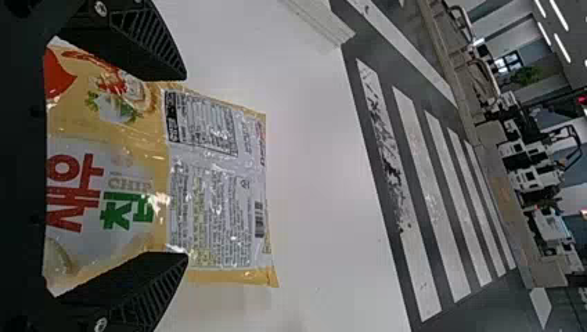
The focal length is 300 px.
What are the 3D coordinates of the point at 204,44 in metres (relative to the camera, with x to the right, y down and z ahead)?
(-0.118, -0.150, 0.375)

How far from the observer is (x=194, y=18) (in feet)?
1.241

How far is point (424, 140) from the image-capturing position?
11.623ft

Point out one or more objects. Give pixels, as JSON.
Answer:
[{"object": "yellow bag", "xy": [213, 187]}]

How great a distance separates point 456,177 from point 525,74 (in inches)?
452.72

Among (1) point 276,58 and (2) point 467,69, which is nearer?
(1) point 276,58

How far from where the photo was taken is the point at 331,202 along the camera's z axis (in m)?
0.453

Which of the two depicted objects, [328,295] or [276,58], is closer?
[328,295]

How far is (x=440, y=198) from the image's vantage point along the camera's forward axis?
3.262 m

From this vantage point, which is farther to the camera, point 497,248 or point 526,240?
point 526,240

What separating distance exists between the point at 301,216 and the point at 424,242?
8.138 ft

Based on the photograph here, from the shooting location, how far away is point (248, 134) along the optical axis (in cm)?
31.4

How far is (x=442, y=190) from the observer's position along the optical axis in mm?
3407

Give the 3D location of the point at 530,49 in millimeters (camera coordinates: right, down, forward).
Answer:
(9400, -4681, 12041)

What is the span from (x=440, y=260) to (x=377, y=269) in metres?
2.591

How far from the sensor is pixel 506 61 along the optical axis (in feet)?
41.164

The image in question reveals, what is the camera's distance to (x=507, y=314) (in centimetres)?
368.1

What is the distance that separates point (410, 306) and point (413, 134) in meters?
1.884
